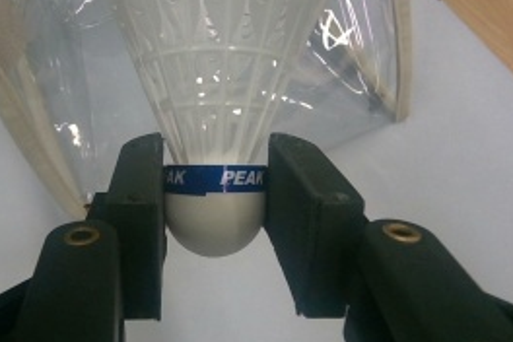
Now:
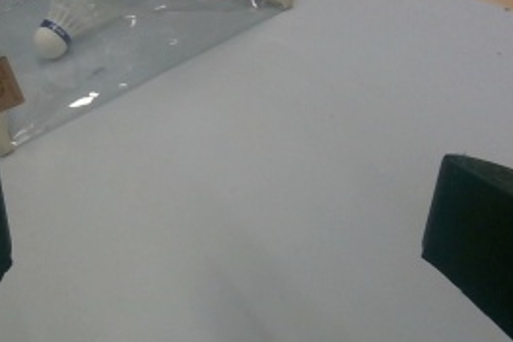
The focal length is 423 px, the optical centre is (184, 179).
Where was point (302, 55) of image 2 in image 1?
[397, 200]
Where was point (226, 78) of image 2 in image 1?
hidden
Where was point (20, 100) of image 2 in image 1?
hidden
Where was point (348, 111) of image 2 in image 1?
hidden
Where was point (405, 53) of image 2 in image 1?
[503, 232]
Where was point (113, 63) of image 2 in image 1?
hidden
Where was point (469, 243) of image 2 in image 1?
on the gripper
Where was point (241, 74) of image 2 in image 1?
hidden
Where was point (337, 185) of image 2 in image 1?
out of view
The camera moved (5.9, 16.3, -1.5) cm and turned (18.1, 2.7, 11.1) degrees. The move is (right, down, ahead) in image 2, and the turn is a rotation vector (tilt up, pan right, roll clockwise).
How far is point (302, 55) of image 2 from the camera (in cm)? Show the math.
Same point in image 1: (397, 200)
Lens distortion: small
Without the rotation = (397, 200) rotated by (-18.1, -2.7, -11.1) degrees = (396, 295)
Shift in y = 295 - 55 = 240 px
Pixels from centre = 295 - 179 = 116 px
Depth = (focal length * move down - pixels from centre * move ahead) / shift = (423 * 16.3 - 116 * (-1.5)) / 240 = (6894.9 - (-174)) / 240 = 7068.9 / 240 = 29.5 cm
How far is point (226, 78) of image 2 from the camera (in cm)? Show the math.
Same point in image 1: hidden, so can't triangulate
Estimated depth ≈ 28.9 cm
